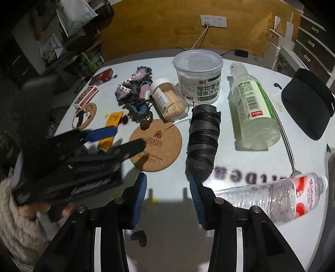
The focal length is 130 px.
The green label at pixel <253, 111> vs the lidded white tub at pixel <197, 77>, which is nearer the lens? The green label
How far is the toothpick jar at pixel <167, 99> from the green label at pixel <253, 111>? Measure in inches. 5.3 inches
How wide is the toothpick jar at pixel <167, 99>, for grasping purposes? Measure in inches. 1.8 inches
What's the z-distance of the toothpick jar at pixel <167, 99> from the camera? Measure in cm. 20.1 centimetres
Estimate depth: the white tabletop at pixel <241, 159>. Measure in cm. 18.1 centimetres
